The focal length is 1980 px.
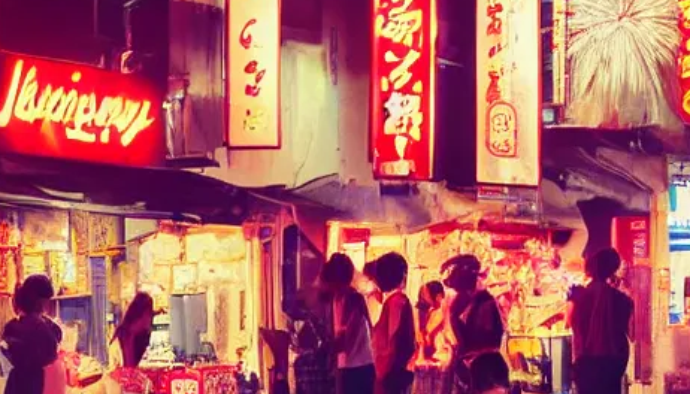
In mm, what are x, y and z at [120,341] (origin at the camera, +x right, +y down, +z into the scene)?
(-1962, 1259, 17381)

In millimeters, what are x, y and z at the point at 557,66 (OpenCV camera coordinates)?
(2930, -1800, 27247)

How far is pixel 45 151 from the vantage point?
20.4m

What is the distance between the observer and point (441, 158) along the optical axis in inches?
1063

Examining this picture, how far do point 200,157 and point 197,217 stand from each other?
691mm

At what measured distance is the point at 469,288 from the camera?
1810 cm

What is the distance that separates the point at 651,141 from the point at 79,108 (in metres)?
10.9

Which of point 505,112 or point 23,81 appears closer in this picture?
point 23,81

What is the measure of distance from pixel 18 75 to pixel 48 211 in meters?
1.88

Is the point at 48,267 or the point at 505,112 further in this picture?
the point at 505,112

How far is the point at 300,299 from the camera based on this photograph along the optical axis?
16497mm

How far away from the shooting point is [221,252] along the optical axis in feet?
76.2

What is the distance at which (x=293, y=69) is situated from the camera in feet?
79.5

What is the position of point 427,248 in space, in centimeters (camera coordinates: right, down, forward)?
(100, 62, 2400)

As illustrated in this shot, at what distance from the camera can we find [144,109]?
21.9 metres

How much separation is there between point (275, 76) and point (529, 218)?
5.13 metres

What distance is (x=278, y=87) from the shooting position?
22.5 m

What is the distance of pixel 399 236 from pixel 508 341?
1.89 metres

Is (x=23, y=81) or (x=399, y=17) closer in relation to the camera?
(x=23, y=81)

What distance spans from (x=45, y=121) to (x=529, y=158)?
24.2 ft

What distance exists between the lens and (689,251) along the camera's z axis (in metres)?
29.6
